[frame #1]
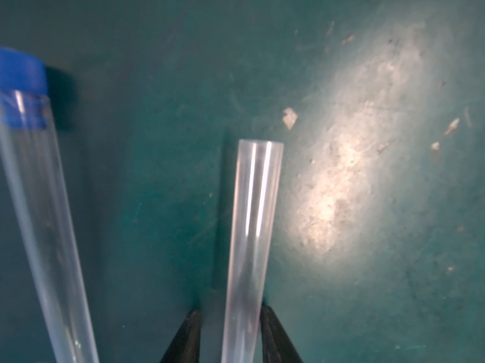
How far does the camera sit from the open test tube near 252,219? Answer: Maybe 3.1 in.
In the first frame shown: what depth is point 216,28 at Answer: About 2.8 in.
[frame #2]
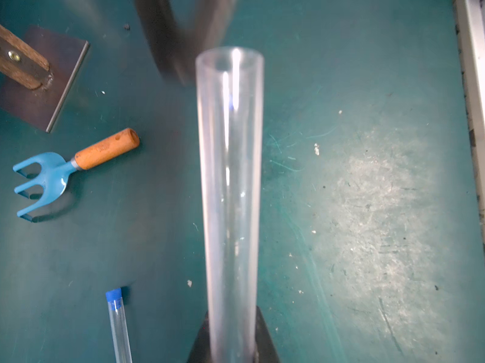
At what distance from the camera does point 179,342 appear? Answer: Roughly 7.9 in from the viewpoint.
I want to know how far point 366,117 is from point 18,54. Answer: My estimate is 16.3 in.
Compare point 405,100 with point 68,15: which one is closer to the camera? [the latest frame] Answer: Point 405,100 is nearer the lens.
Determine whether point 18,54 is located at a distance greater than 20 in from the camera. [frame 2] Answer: No.
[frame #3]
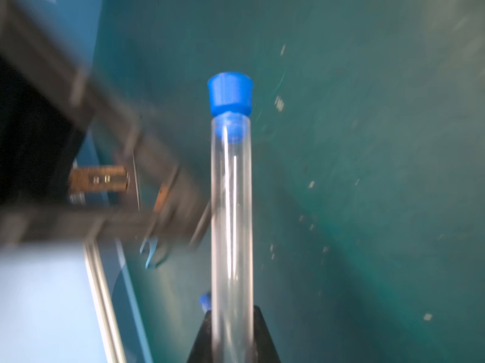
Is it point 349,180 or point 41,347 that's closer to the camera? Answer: Point 349,180 is nearer the lens.
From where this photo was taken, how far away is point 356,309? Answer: 6.7 in.
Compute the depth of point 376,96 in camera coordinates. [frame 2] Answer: The depth is 8.5 in.
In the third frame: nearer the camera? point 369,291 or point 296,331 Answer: Point 369,291 is the nearer one.
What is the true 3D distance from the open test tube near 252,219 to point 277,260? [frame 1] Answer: approx 0.9 in
